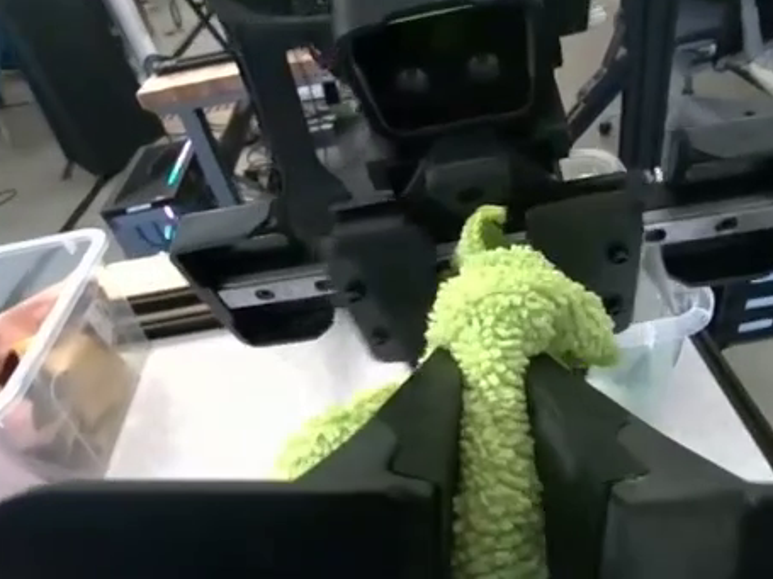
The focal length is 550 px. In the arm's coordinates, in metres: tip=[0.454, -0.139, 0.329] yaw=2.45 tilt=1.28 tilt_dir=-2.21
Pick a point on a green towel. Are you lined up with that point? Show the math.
Green towel: pixel (491, 413)
Going straight down, the gripper lands at: (491, 374)
Offset right in the picture ≈ 0.000 m
Offset up in the picture ≈ -0.021 m
Picture right, in the arm's axes = (cos(yaw), sin(yaw)) = (cos(2.45), sin(2.45)) = (-0.770, 0.638)
Picture up, in the arm's axes = (-sin(yaw), cos(yaw)) = (-0.638, -0.770)
Move = offset right × picture right + offset up × picture up = 0.000 × (-0.770, 0.638) + (-0.021) × (-0.638, -0.770) = (0.013, 0.016) m
Goal = tip + move = (0.454, -0.139) + (0.013, 0.016) = (0.467, -0.123) m
Length of the move = √(0.013² + 0.016²) = 0.021 m
Lined up (within 0.02 m)? 0.021 ≥ 0.02, so no
